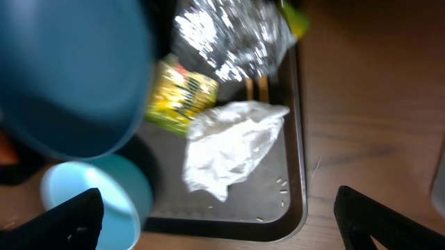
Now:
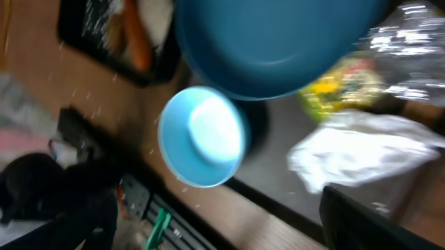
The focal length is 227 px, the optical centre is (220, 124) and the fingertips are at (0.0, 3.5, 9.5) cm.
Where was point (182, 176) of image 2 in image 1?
out of view
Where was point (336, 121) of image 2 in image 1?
[195, 131]
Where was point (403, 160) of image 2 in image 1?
[268, 138]
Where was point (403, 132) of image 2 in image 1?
[252, 113]
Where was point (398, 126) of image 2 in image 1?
[246, 110]
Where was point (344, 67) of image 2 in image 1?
[172, 76]
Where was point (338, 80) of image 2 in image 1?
[174, 90]
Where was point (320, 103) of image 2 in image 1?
[175, 119]
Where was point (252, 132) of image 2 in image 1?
[144, 172]
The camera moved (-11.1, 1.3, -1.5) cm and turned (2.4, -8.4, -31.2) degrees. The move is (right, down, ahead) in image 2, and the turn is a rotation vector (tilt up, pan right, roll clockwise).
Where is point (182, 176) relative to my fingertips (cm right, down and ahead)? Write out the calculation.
In image 1: out of view, so can't triangulate
Depth by eye ~ 29.5 cm
Right of the camera = (x - centre x) * depth / focal length = (182 - 220) * 29.5 / 227 = -4.9 cm
Down from the camera = (y - centre y) * depth / focal length = (176 - 124) * 29.5 / 227 = 6.8 cm
Offset = (right, down, depth) - fingertips = (-4.9, 6.8, 29.5) - (0.0, 3.5, 9.5) = (-4.9, 3.3, 20.0) cm
Is that point where the fingertips would close? no
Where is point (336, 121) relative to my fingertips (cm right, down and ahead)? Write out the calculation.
In image 1: (195, 131)
Lens distortion: small
With the camera's turn undone = (195, 131) rotated by (-2.4, 8.4, 31.2) degrees = (224, 135)
Shift in x = 224 - 336 = -112 px
Pixels from centre = 224 - 220 = 4 px
Depth = (focal length * move right - pixels from centre * move ahead) / shift = (227 * (-11.1) - 4 * (-1.5)) / (-112) = (-2519.7 - (-6)) / (-112) = -2513.7 / (-112) = 22.4 cm
Right of the camera ~ 11.6 cm
Down from the camera ~ -0.3 cm
Offset = (right, down, depth) - fingertips = (11.6, -0.3, 22.4) - (0.0, 3.5, 9.5) = (11.6, -3.8, 12.9) cm
Is that point where the fingertips would close? no
